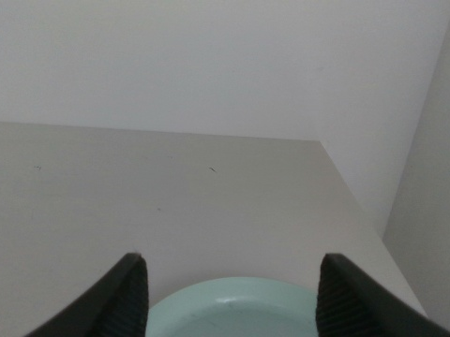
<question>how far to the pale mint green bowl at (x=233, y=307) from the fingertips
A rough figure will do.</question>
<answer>around 0.22 metres</answer>
